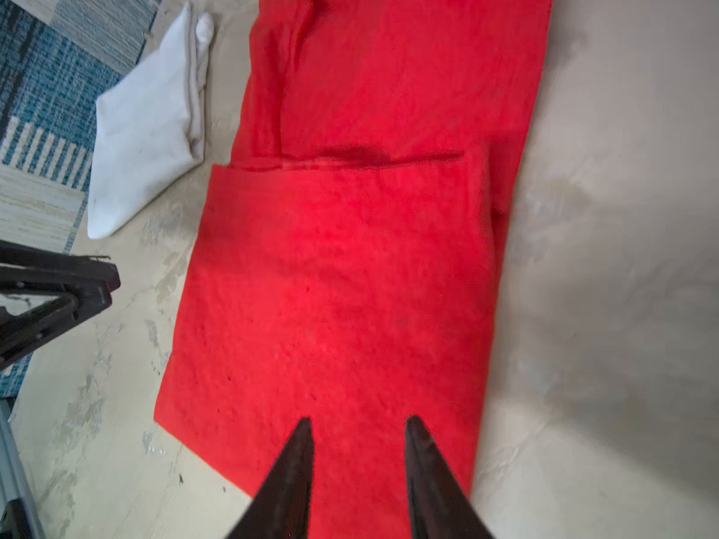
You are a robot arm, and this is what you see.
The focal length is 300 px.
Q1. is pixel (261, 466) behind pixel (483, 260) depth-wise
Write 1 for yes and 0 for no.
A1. 1

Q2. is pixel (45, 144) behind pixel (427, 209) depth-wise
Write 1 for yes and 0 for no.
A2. 1

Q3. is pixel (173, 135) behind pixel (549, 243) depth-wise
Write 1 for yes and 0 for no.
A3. 1

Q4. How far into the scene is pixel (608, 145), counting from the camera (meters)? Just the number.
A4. 0.143

